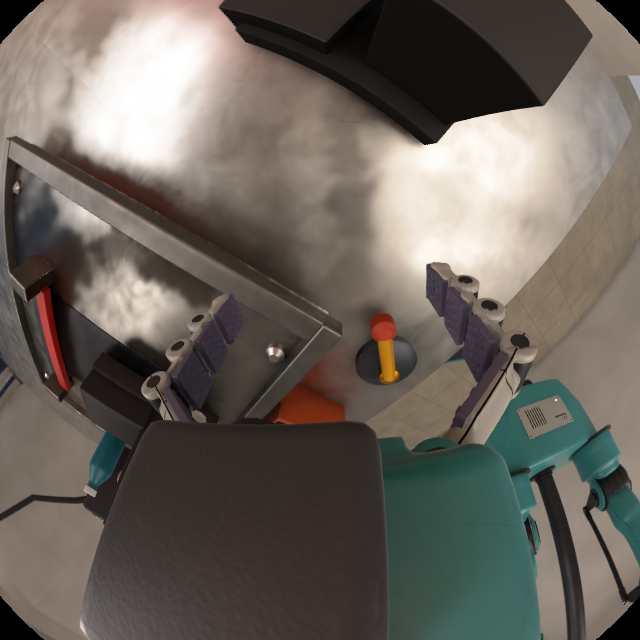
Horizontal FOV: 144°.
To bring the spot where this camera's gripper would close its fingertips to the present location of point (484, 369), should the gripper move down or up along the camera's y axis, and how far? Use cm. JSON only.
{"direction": "down", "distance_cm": 3.4}

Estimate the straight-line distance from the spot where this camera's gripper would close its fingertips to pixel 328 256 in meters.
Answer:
0.141

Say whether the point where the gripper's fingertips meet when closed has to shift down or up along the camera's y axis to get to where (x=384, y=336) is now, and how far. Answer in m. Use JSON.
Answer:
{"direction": "down", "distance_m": 0.034}

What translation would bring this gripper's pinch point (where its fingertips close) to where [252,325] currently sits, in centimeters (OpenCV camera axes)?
(-8.2, 2.2, 13.2)

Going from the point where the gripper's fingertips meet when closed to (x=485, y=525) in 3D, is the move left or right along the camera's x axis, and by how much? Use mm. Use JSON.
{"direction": "right", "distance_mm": 20}

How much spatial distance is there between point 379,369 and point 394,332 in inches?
3.04

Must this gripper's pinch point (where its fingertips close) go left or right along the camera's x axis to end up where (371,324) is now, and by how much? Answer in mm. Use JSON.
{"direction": "right", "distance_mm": 55}

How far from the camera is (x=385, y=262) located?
0.278 metres

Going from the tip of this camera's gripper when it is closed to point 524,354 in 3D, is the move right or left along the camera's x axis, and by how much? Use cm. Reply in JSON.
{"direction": "right", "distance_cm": 6.2}

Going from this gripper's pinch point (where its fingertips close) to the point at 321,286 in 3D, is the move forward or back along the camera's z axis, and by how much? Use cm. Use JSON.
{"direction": "forward", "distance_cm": 15.1}

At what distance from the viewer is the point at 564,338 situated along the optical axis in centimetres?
133.4

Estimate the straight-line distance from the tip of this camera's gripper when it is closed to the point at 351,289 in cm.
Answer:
15.6

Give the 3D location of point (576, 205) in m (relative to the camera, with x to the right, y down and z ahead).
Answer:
(0.357, -0.160, 0.198)

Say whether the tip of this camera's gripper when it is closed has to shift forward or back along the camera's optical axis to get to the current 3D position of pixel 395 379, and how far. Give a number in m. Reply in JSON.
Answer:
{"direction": "forward", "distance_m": 0.179}

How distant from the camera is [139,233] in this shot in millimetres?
198

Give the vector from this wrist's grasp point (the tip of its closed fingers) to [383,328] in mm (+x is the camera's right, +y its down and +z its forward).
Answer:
(65, 25, 129)

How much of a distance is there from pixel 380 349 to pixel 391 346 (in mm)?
14

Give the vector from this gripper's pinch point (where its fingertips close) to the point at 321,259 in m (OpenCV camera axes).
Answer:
(-0.004, -0.052, 0.132)

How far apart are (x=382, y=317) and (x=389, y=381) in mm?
100

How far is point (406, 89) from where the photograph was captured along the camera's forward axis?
14.0 cm
